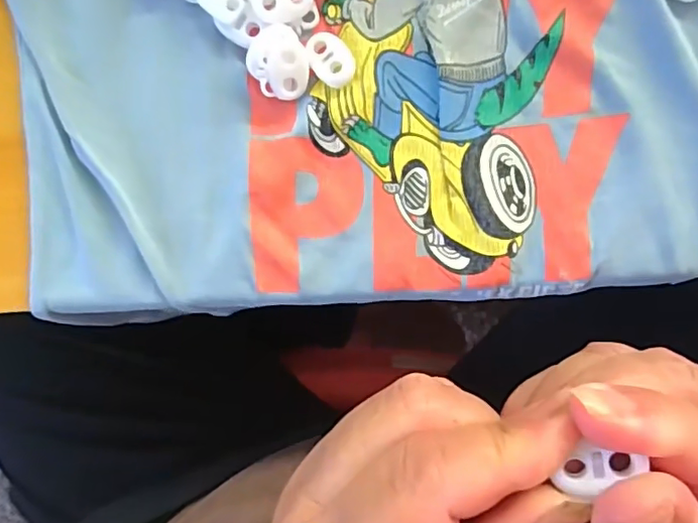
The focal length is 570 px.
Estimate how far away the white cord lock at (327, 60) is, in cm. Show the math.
Endpoints: (330, 33), (330, 87)
Physical size ≈ 2.0 cm
Apparent size = 87 − 33 = 54 px
Distance from the camera = focal length × physical size ÷ apparent size = 570 × 2.0 ÷ 54 = 21.1 cm
